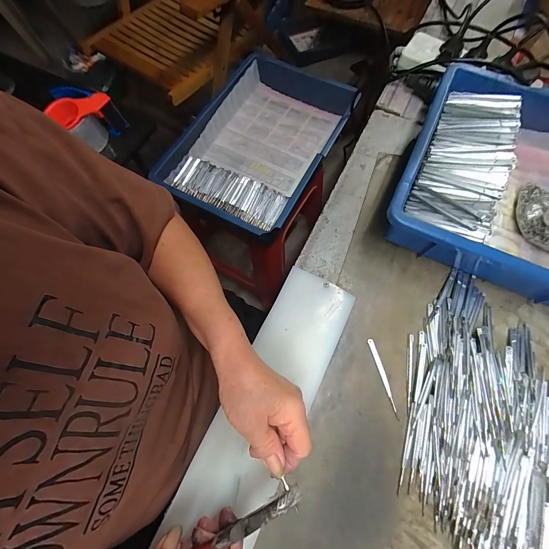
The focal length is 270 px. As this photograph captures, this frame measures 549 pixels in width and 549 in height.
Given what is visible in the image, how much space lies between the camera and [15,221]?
153mm

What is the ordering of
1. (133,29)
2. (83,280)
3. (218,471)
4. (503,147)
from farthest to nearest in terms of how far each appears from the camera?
(133,29), (503,147), (218,471), (83,280)

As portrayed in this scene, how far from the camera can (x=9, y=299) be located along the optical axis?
0.15 meters

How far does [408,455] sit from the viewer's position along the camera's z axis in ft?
0.98

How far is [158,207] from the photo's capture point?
28.0 centimetres

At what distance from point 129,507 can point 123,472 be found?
41 millimetres

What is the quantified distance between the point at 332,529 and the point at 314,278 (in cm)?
27.4

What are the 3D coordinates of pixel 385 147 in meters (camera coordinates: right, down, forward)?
(0.176, -0.202, 0.430)

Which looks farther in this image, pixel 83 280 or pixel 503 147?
pixel 503 147

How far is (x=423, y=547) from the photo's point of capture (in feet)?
0.91

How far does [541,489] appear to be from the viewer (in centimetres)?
27.3

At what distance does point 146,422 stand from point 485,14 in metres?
0.84

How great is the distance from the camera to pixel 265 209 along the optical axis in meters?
0.54

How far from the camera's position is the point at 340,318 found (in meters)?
0.35

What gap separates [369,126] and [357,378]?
15.38 inches

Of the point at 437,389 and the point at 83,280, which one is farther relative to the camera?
the point at 437,389

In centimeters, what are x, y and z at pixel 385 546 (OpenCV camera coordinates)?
(11.3, 27.7, 27.6)

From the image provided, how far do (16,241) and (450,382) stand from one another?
40.5 cm

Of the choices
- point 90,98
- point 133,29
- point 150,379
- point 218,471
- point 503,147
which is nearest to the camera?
point 150,379

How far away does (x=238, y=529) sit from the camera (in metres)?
0.22

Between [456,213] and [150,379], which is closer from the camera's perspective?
[150,379]

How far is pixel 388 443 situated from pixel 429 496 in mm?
61

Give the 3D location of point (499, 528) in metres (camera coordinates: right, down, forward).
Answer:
(0.221, 0.250, 0.266)
